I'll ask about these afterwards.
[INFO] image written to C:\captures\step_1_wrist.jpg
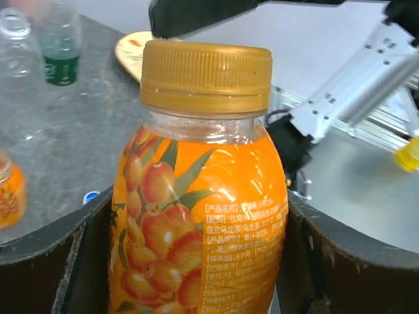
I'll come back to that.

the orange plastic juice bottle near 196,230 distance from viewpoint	3 inches
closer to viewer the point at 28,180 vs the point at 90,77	the point at 28,180
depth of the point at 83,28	27 inches
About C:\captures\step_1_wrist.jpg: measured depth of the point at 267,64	4 inches
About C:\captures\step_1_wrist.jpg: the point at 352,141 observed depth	33 inches
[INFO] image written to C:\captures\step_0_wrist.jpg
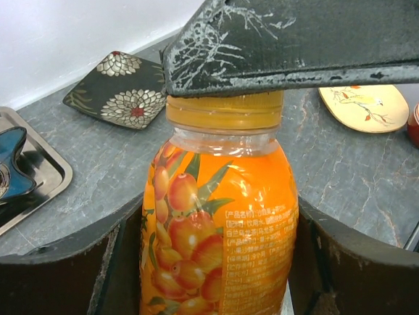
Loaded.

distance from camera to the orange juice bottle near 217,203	3 inches
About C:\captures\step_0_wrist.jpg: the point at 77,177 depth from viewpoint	20 inches
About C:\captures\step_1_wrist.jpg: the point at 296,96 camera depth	33 inches
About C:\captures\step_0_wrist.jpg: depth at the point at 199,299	3 inches
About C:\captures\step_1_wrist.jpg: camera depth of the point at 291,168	21 inches
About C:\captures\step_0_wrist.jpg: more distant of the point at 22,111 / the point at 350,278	the point at 22,111
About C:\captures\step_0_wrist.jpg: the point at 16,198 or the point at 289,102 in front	the point at 16,198
